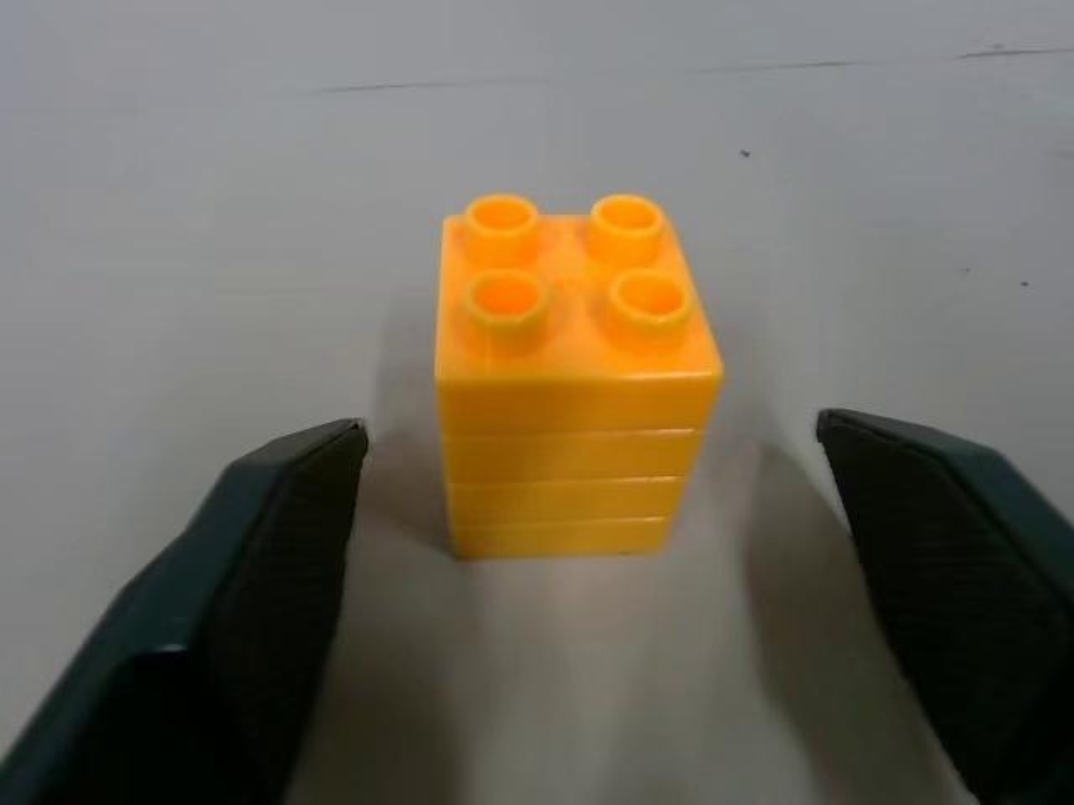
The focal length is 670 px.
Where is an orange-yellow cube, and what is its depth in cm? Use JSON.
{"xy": [571, 386], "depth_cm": 7.4}
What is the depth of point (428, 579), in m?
0.10
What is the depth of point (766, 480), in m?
0.11
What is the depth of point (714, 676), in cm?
8.7
